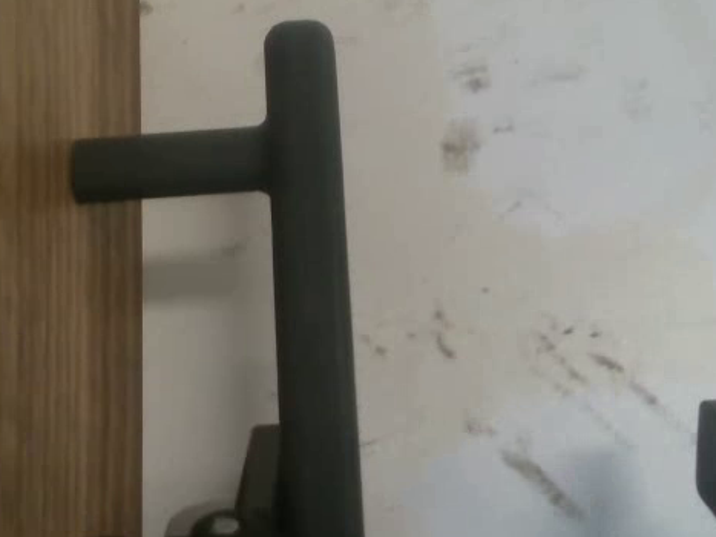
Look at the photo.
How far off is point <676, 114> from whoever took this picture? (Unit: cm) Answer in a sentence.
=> In this image, the depth of point <676, 114> is roughly 25.4 cm.
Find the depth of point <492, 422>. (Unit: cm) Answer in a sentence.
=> Relative to the camera, point <492, 422> sits at a depth of 23.7 cm.
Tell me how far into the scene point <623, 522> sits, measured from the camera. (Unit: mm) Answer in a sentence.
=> The camera sees point <623, 522> at a depth of 230 mm.
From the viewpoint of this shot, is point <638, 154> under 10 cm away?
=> no
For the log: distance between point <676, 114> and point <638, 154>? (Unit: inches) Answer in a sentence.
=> Measured in 3D, the distance from point <676, 114> to point <638, 154> is 0.6 in.
